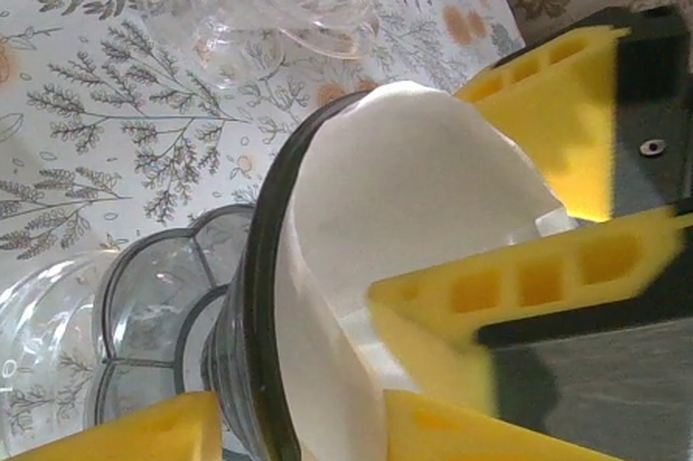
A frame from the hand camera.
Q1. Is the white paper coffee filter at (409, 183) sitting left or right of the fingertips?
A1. Right.

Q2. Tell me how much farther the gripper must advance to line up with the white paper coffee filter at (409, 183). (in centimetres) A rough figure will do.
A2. Approx. 6 centimetres.

